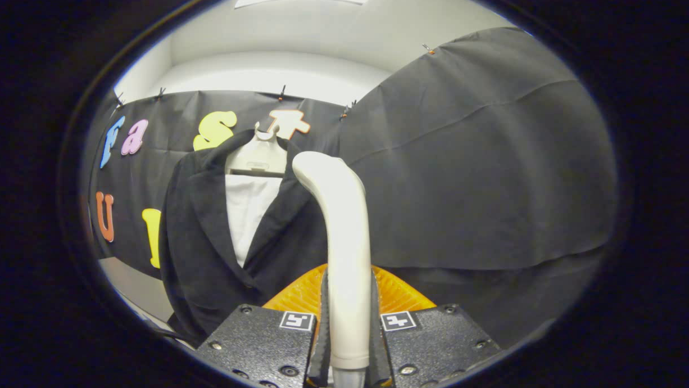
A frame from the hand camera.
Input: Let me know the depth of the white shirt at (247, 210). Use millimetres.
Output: 269 millimetres
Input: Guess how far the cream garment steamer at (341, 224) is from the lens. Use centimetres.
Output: 11.6 centimetres
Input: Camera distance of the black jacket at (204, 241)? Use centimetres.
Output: 20.7 centimetres
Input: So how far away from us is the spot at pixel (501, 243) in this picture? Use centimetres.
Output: 19.9 centimetres
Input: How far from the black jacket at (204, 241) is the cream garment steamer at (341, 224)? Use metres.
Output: 0.243 metres
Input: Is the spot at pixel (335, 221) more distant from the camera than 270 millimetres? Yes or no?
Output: No
